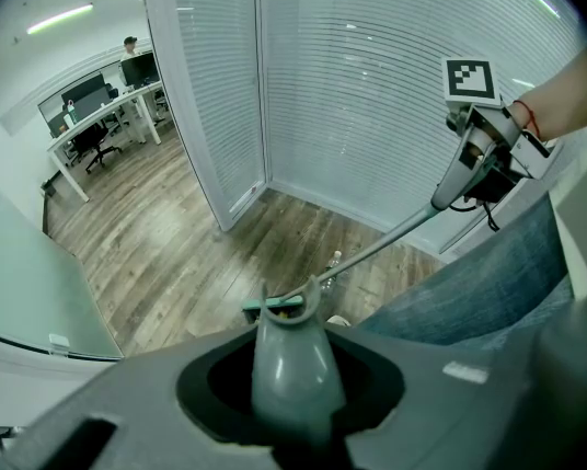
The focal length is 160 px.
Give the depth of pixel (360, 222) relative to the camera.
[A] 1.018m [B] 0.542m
A
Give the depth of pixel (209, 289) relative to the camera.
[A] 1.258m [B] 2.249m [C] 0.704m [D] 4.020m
C
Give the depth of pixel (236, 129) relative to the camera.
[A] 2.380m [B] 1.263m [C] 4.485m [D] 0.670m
D
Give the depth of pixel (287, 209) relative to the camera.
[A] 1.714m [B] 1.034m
B
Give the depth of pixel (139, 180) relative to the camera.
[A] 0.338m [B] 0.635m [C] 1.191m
C
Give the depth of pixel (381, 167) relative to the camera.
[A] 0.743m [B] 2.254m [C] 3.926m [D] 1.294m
A
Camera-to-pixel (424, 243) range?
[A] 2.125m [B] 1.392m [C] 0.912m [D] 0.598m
C
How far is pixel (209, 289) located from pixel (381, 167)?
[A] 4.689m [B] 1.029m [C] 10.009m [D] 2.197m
B
